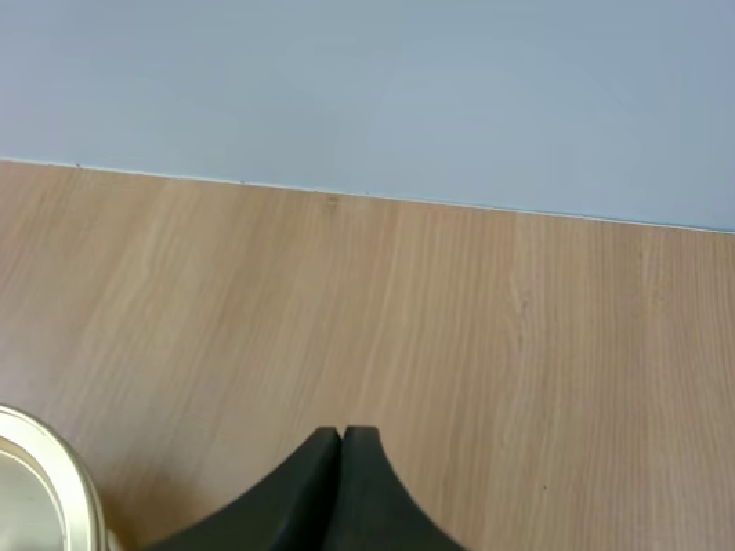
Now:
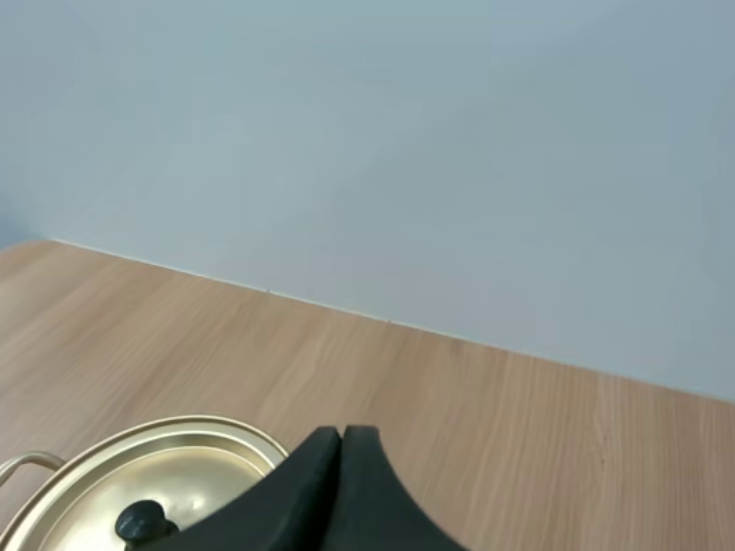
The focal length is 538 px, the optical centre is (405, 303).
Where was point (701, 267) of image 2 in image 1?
[642, 51]
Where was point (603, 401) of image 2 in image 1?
[521, 253]
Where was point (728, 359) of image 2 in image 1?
[681, 178]
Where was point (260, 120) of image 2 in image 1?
out of view
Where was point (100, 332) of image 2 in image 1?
out of view
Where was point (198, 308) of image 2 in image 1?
out of view
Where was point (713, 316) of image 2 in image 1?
[660, 123]
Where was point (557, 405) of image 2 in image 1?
[463, 268]
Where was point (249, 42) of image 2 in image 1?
out of view
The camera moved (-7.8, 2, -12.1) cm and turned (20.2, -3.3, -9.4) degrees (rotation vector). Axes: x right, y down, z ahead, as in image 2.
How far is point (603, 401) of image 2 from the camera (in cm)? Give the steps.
In image 1: (521, 253)
Lens distortion: small
Corrected for the turn = (521, 253) rotated by (-20.2, 3.3, 9.4) degrees = (550, 470)
Disparity in y = 470 - 401 = 69 px
Pixels from centre = 470 - 303 = 167 px
Depth = (focal length × move down - pixels from centre × move ahead) / disparity = (538 × 2 - 167 × (-12.1)) / 69 = (1076 - (-2020.7)) / 69 = 3096.7 / 69 = 44.9 cm
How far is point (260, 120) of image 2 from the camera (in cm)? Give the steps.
In image 1: out of view, so can't triangulate
Depth by eye ≈ 44.0 cm
